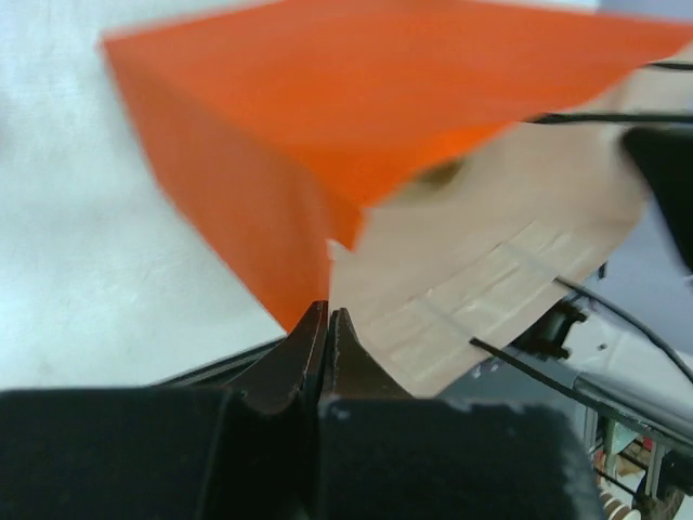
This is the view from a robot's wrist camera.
The spot at (687, 303) is at a depth of 68 cm.
The photo places the spot at (669, 131) at a depth of 21 cm.
The estimated depth of the spot at (486, 369) from the camera is 67 cm.
From the lens, the spot at (153, 226) is about 37 cm away.
Measured from the camera, the spot at (683, 254) is 21 cm away.
The camera is separated from the spot at (239, 291) by 43 cm.
The spot at (652, 382) has a depth from the camera of 44 cm.
